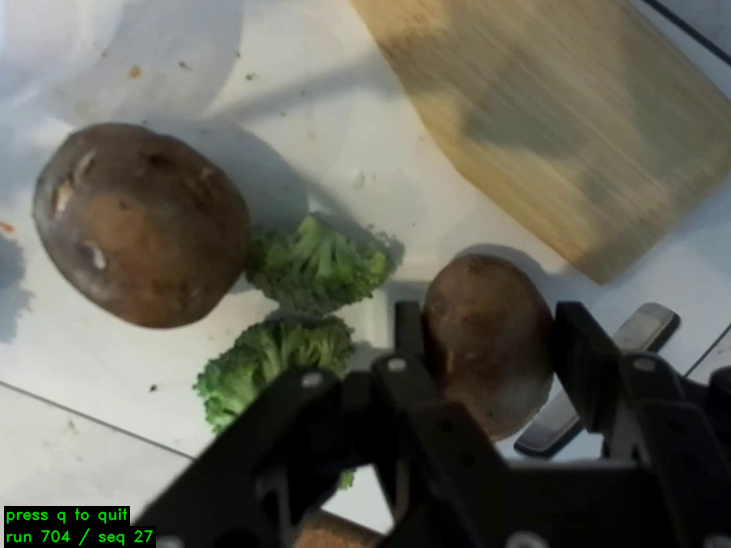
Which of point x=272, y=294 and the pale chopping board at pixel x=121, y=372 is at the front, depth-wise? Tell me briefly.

The nearer one is point x=272, y=294.

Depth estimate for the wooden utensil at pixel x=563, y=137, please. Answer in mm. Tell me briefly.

Looks like 155 millimeters.

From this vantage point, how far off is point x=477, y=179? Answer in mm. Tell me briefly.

Close to 163 millimeters.

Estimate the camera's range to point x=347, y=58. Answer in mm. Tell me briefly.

Maybe 151 millimeters.

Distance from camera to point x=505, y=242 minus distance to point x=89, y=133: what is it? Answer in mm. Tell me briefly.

Roughly 50 millimeters farther from the camera.

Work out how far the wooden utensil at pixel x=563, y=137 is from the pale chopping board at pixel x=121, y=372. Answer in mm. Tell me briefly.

Straight line: 164 millimeters.

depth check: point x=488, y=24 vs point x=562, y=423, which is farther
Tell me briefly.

My answer is point x=562, y=423.

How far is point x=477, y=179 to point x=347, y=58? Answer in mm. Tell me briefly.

~50 millimeters

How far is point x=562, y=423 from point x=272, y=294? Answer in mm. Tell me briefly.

They're about 131 millimeters apart.

